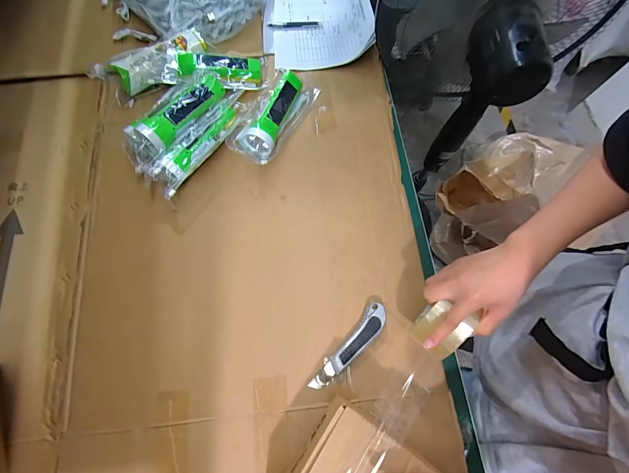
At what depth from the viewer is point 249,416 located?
46.1 cm

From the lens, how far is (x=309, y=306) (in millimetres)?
514

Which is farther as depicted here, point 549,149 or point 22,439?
point 549,149

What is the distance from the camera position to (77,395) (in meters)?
0.468

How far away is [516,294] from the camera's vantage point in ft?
1.177

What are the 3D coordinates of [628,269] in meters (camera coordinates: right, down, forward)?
(0.316, 0.033, 0.319)

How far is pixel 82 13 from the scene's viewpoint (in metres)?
0.768

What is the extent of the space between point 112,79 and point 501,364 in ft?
2.755

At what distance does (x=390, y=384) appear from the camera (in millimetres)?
474

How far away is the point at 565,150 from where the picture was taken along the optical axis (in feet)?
4.208

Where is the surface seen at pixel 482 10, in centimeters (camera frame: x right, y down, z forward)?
(28.9, -38.8, 54.5)

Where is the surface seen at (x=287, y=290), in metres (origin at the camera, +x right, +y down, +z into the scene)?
(-0.044, 0.088, 0.522)

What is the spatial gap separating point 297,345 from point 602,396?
359 millimetres

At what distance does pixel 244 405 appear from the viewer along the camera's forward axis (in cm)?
46.5

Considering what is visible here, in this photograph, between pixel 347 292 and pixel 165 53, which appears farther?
pixel 165 53

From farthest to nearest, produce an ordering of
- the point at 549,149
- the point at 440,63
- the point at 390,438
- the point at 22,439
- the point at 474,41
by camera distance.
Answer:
the point at 549,149 → the point at 440,63 → the point at 474,41 → the point at 22,439 → the point at 390,438

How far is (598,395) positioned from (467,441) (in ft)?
0.705

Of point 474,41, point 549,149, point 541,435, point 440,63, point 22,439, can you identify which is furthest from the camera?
point 549,149

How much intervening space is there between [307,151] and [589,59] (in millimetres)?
1794

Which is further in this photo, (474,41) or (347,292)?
(474,41)

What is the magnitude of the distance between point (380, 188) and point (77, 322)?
54.7 cm

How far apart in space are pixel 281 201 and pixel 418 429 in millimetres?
413

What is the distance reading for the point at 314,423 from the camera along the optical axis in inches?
17.91
